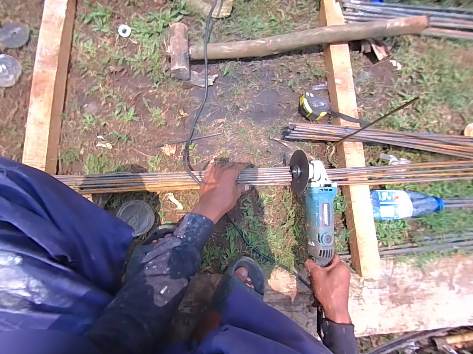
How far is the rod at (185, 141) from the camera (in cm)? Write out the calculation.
Edge pixels: (154, 147), (222, 133)
Physical size: about 18.7 cm
Size in the image = sqrt((222 - 154)^2 + (147 - 133)^2) = 69 px
Focal length: about 200 px
Distance from the camera = focal length * physical size / size in the image = 200 * 18.7 / 69 = 54.2 cm
